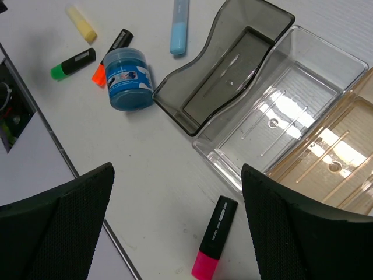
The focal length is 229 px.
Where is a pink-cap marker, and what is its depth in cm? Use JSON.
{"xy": [214, 245], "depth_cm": 27.5}
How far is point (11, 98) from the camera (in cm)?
50.1
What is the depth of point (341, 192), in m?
0.241
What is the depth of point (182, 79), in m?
0.300
